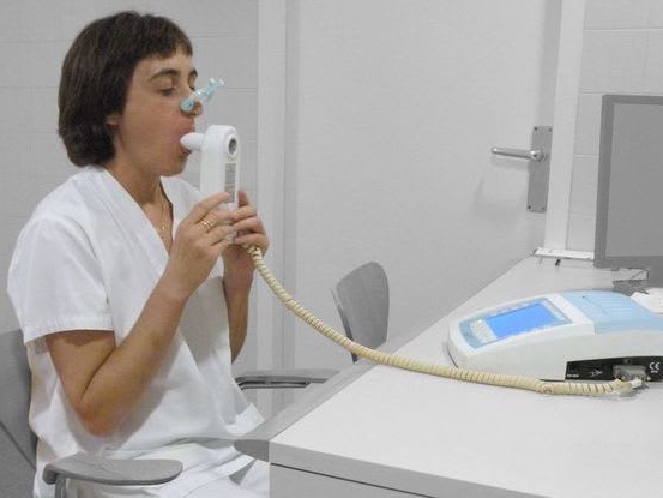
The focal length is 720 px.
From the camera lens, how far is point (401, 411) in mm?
962

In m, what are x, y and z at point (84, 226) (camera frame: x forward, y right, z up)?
(1.21, -0.41, 0.04)

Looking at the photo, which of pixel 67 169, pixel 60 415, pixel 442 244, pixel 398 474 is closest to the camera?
pixel 398 474

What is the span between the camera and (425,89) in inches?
94.6

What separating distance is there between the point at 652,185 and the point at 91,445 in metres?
1.22

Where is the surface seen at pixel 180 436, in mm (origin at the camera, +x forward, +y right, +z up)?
(1253, -262, -324)

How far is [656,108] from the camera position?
4.96ft

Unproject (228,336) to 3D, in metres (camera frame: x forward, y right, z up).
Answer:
(1.43, -0.20, -0.17)

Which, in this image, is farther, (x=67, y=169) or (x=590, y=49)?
(x=67, y=169)

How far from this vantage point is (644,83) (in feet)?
6.53

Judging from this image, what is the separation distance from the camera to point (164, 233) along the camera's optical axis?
1.40 meters

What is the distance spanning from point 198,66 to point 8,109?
36.7 inches

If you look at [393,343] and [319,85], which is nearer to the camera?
[393,343]

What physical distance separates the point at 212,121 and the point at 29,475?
1.38 metres

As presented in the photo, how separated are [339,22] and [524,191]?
86 cm

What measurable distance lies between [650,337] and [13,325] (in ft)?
9.12

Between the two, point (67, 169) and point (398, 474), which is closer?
point (398, 474)

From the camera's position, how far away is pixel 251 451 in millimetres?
875

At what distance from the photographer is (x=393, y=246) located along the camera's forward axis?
8.29ft

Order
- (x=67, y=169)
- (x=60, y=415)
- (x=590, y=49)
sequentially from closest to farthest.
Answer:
(x=60, y=415), (x=590, y=49), (x=67, y=169)

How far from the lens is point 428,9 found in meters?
2.36

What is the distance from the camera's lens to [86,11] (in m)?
2.77

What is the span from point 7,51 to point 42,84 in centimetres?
22
